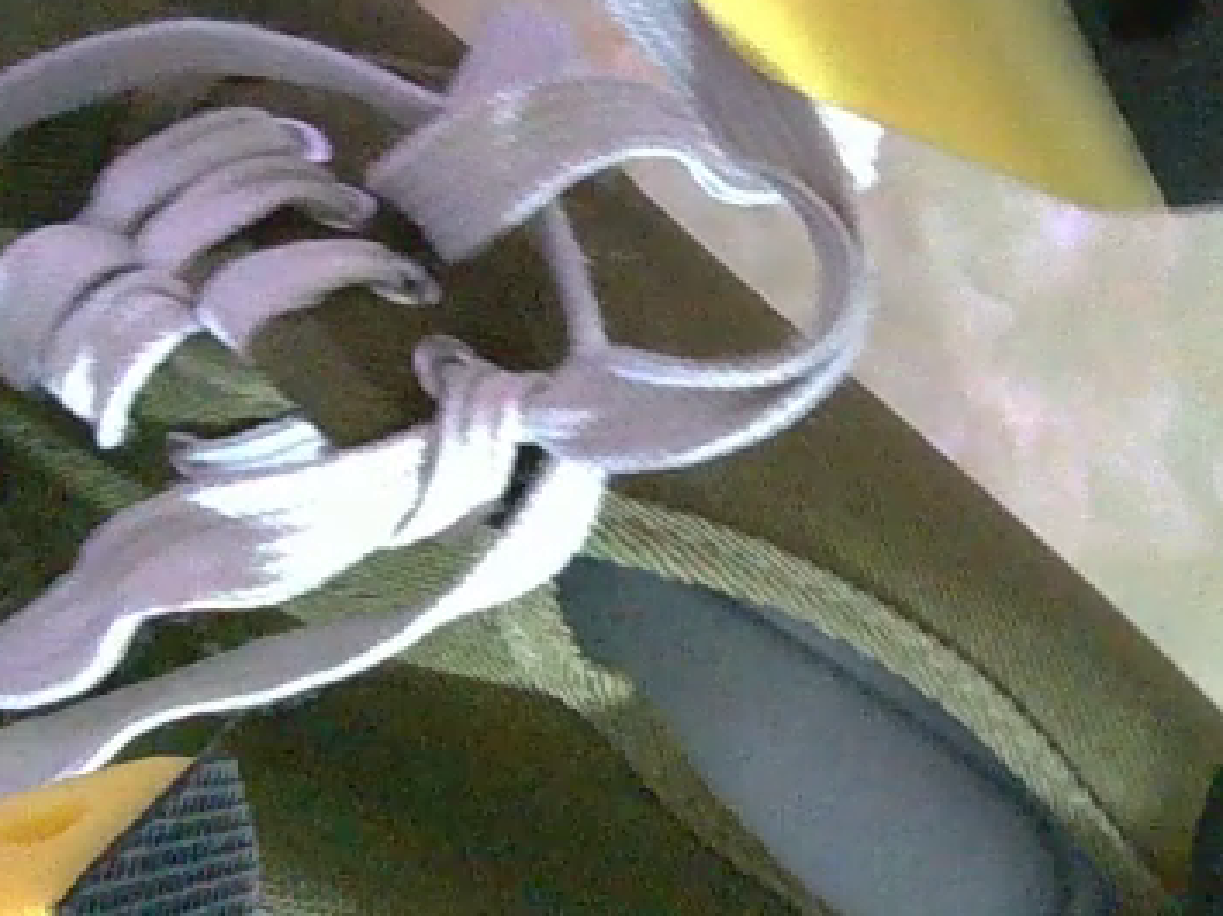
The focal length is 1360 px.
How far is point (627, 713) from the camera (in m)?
0.148
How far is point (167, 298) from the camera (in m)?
0.117
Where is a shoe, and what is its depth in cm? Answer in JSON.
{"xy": [734, 769], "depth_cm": 15.4}
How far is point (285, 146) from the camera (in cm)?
13.5
